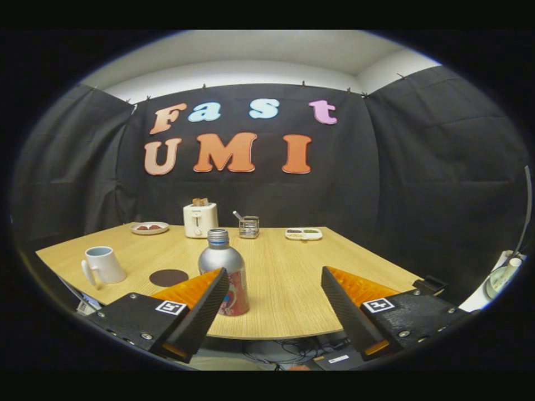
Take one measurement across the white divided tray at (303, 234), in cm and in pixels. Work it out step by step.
True span ≈ 15.7 cm
Edges: (285, 234), (322, 234)
Apparent span = 322 - 285 = 37 px
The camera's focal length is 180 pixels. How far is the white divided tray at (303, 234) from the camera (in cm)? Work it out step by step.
Distance from the camera = focal length * true span / apparent span = 180 * 15.7 / 37 = 76.4 cm
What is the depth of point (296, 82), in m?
0.99
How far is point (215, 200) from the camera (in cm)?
100.0
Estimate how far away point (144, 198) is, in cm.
97.1
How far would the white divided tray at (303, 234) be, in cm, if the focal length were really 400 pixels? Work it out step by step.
Distance from the camera = focal length * true span / apparent span = 400 * 15.7 / 37 = 169.7 cm
